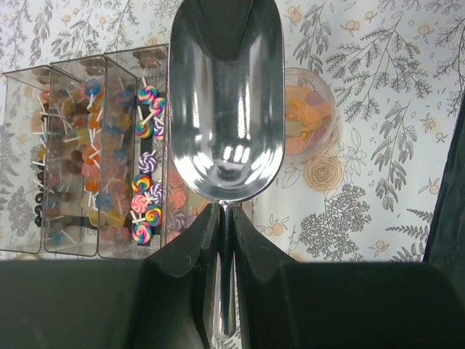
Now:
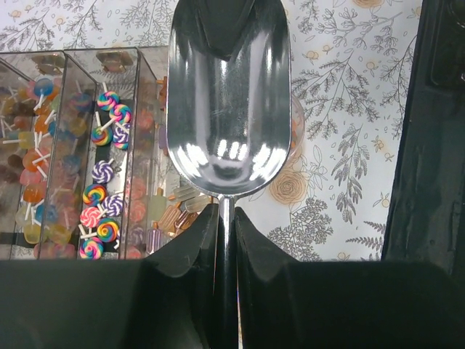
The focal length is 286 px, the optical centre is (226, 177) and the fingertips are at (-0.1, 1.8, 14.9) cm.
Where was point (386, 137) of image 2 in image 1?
[439, 114]
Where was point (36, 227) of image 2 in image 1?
[96, 213]
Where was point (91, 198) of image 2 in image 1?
[138, 187]
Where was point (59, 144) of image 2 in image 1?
[109, 139]
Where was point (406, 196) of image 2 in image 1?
[461, 182]
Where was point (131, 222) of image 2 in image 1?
[172, 208]
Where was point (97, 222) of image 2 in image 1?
[145, 209]
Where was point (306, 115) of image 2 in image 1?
[344, 96]
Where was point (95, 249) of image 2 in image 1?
[145, 232]
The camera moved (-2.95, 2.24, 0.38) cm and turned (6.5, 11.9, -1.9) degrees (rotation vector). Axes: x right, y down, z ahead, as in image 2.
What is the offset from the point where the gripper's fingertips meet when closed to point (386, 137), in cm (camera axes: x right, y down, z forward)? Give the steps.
Match in image 1: (439, 114)
Lens distortion: small
Corrected for the turn = (439, 114) rotated by (-6.5, -11.9, 1.9) degrees = (357, 158)
Shift in x = 357 - 386 = -29 px
Pixels from centre = 357 - 226 = 131 px
Depth = (focal length * move right - pixels from centre * move ahead) / shift = (286 * (-2.95) - 131 * 0.38) / (-29) = (-843.7 - 49.78) / (-29) = -893.48 / (-29) = 30.8 cm
Right of the camera ~ 17.4 cm
Down from the camera ~ -4.4 cm
From the fingertips = (right, down, depth) - fingertips = (17.4, -4.4, 30.8) - (-0.1, 1.8, 14.9) = (17.5, -6.2, 15.9) cm
If I closed now, would that point be between the fingertips? no
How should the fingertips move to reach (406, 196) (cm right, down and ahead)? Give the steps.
Match in image 1: (461, 182)
Lens distortion: small
Corrected for the turn = (461, 182) rotated by (-6.5, -11.9, 1.9) degrees = (376, 218)
Shift in x = 376 - 406 = -30 px
Pixels from centre = 376 - 226 = 150 px
Depth = (focal length * move right - pixels from centre * move ahead) / shift = (286 * (-2.95) - 150 * 0.38) / (-30) = (-843.7 - 57) / (-30) = -900.7 / (-30) = 30.0 cm
Right of the camera ~ 19.1 cm
Down from the camera ~ 2.1 cm
From the fingertips = (right, down, depth) - fingertips = (19.1, 2.1, 30.0) - (-0.1, 1.8, 14.9) = (19.2, 0.3, 15.1) cm
If I closed now, would that point be between the fingertips? no
